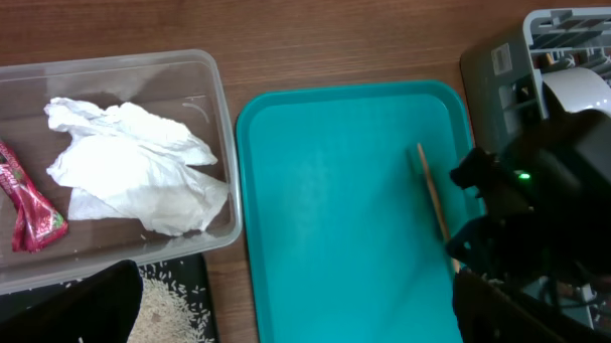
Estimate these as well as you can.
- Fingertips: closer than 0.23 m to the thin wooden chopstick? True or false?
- False.
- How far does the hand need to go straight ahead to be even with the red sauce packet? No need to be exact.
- 0.20 m.
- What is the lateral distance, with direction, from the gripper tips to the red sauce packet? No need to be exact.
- 0.26 m left.
